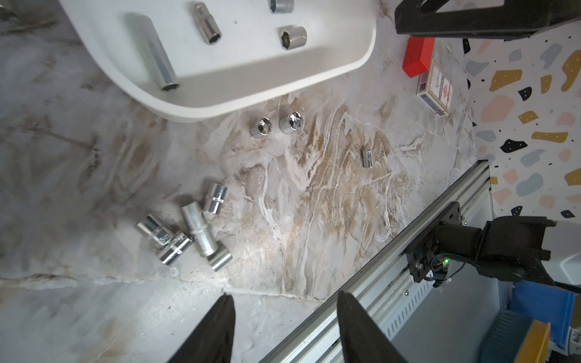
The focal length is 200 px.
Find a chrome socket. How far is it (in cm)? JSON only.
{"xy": [146, 37], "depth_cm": 15.4}
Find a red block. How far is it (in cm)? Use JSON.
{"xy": [420, 46], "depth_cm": 32.9}
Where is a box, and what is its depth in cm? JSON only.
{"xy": [434, 85], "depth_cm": 36.3}
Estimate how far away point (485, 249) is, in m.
0.324
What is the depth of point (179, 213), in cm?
18.4
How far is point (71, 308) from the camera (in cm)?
15.0
